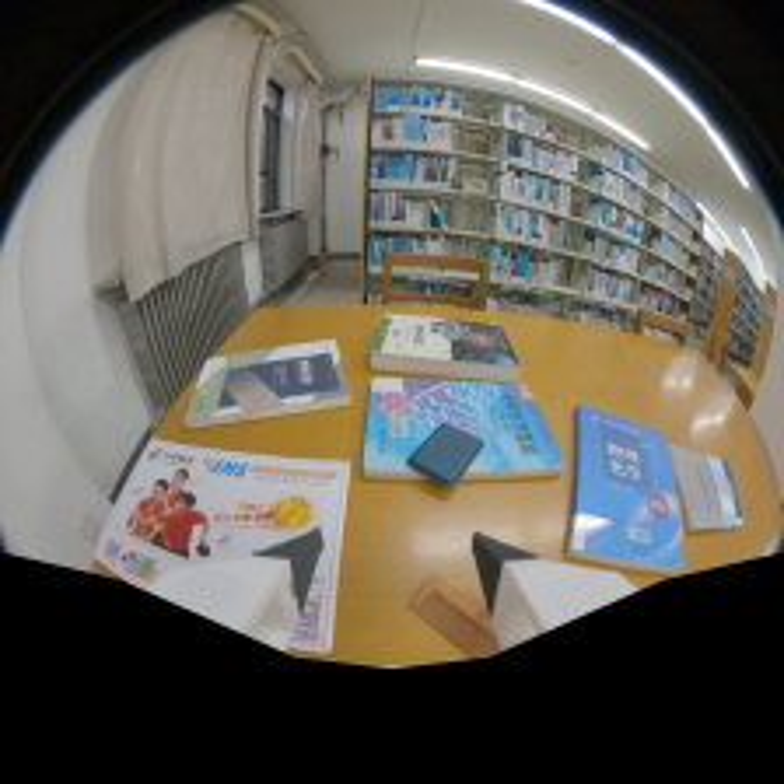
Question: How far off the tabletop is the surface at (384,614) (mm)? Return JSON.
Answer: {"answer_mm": 0}

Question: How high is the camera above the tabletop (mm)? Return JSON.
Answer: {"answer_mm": 283}

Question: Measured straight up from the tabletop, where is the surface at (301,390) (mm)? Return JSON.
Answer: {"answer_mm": 17}

